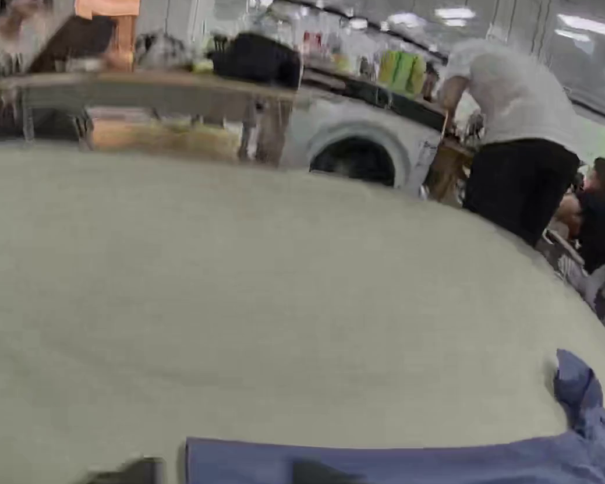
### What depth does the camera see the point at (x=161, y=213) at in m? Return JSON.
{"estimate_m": 0.417}

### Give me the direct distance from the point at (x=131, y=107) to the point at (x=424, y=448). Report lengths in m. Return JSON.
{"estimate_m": 1.087}

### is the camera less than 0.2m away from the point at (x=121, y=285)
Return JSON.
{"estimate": false}

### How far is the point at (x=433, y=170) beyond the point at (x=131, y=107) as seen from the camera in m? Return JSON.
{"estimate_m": 0.434}

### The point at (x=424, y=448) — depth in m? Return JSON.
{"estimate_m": 0.221}

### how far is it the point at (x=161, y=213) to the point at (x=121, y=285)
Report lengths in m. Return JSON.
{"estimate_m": 0.168}

